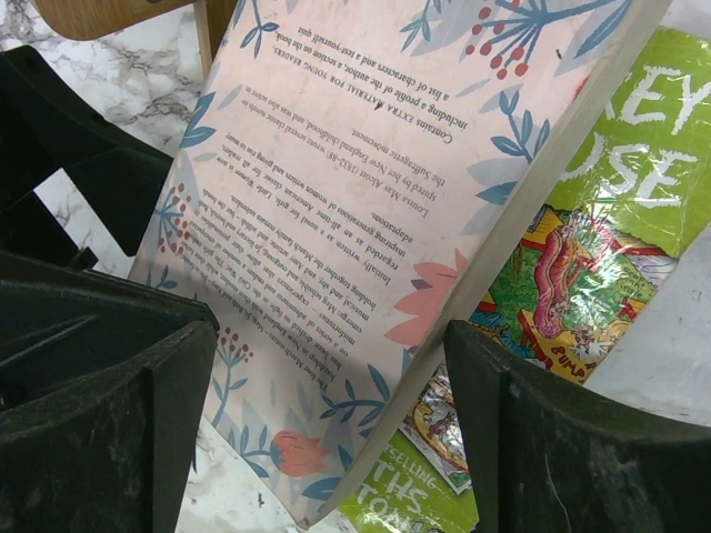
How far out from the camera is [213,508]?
294 mm

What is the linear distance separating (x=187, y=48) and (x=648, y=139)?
24.7 cm

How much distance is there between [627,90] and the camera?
13.9 cm

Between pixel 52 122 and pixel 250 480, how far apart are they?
21.4 cm

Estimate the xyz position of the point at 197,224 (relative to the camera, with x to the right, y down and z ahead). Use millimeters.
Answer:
(-61, -16, 185)

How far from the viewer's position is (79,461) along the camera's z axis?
0.073m

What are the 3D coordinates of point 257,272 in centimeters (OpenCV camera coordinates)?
(-3.4, 0.2, 16.8)

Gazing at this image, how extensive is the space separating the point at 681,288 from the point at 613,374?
0.140ft

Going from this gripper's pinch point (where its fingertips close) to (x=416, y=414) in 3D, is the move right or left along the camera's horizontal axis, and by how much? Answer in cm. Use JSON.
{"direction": "right", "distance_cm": 3.1}

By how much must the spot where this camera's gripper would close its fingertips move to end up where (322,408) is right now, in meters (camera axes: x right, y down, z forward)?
(-0.001, 0.025, 0.002)

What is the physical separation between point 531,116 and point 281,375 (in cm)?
10.8

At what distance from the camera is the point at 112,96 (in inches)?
12.05

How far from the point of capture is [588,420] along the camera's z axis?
7.2cm

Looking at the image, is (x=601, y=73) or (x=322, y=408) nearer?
(x=601, y=73)

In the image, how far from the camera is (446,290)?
0.130 meters

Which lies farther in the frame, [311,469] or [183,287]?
[183,287]

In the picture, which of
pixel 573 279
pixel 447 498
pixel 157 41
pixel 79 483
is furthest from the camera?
pixel 157 41

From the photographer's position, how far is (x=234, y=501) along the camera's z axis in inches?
11.30

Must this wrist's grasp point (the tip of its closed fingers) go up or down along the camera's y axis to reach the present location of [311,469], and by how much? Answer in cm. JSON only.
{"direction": "down", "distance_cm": 4.6}

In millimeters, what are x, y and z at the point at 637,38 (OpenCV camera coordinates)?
(69, -56, 118)

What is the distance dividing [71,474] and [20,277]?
8.7 cm

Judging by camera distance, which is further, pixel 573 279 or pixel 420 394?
pixel 420 394

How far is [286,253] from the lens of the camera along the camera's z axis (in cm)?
16.1

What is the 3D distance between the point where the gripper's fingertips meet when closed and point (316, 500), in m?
0.055

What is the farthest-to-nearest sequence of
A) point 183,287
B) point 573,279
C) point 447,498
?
point 183,287, point 447,498, point 573,279

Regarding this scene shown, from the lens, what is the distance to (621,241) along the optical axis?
0.140 meters

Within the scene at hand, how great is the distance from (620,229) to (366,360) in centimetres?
8.3
